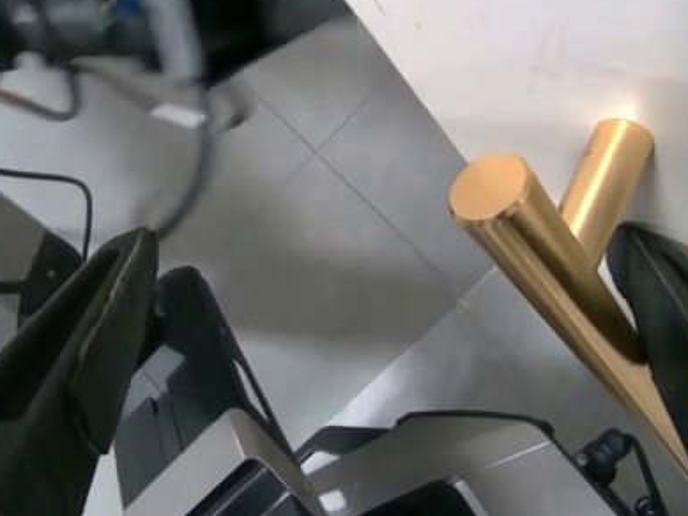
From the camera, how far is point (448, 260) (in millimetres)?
839

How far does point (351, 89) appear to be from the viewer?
60.9cm

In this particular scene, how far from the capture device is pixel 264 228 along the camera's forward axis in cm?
71.4

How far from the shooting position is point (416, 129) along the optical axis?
0.662m

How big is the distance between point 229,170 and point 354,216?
0.569 ft

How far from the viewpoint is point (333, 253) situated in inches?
30.25

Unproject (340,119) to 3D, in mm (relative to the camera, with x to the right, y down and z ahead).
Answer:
(-3, -151, 631)

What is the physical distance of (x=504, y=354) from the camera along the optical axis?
873mm

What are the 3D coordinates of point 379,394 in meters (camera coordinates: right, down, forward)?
(0.062, 0.238, 1.003)

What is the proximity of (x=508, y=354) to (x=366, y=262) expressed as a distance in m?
0.268

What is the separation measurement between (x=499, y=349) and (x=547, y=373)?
8.8cm

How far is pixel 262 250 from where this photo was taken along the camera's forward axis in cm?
73.6

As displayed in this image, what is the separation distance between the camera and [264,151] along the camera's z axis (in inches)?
25.00

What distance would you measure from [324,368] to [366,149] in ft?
1.327

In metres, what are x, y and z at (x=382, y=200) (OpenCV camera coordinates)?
(0.050, -0.072, 0.727)

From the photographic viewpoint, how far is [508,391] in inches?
33.23
